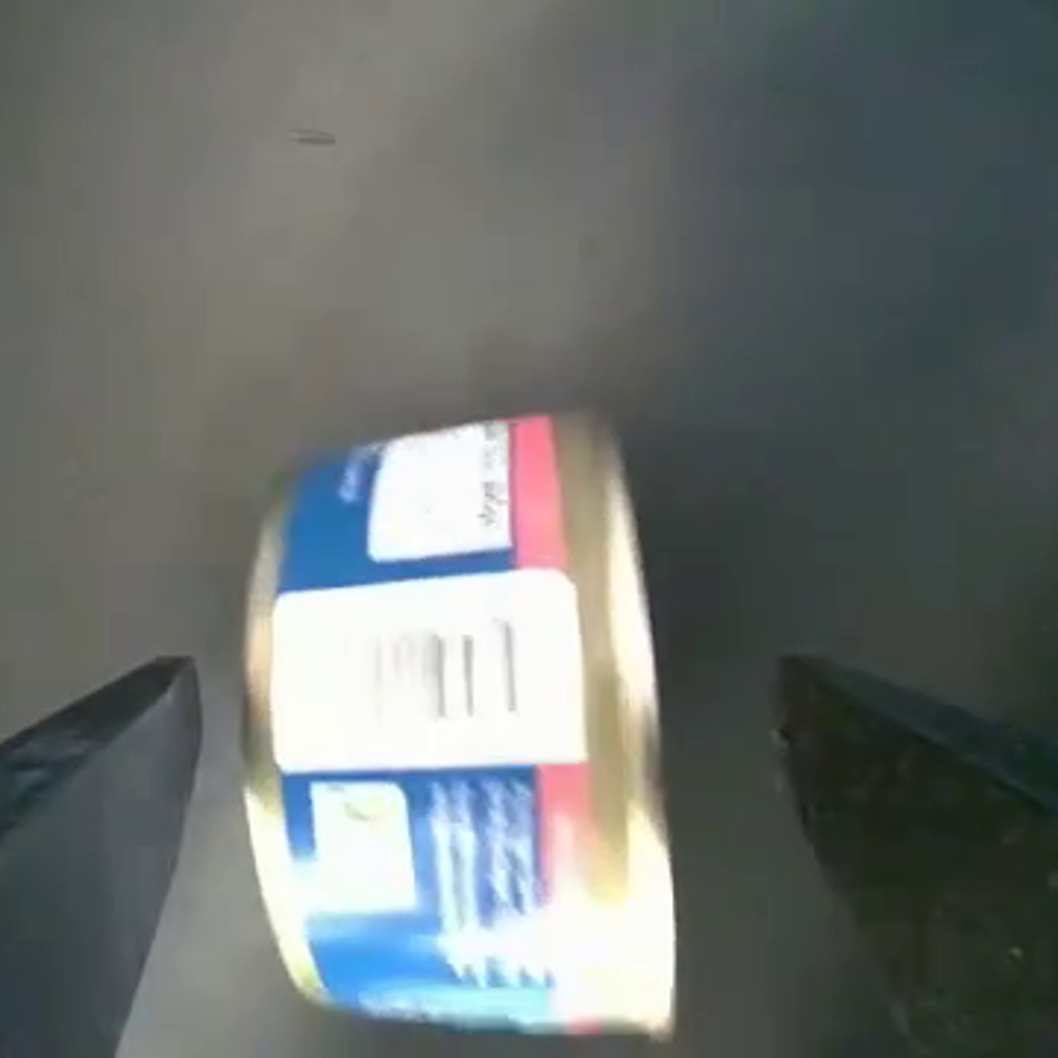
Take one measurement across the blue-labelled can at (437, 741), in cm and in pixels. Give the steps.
Physical size ≈ 4.9 cm
Edges: (248, 759), (658, 722)
Size in the image = sqrt((658 - 248)^2 + (759 - 722)^2) = 412 px
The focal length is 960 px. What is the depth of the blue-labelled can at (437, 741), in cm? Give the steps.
Distance from the camera = focal length * physical size / size in the image = 960 * 4.9 / 412 = 11.4 cm
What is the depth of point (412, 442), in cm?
13.2
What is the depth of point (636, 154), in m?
0.184
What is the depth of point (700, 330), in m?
0.185
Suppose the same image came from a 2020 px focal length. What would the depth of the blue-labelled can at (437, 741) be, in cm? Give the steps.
Distance from the camera = focal length * physical size / size in the image = 2020 * 4.9 / 412 = 24.0 cm
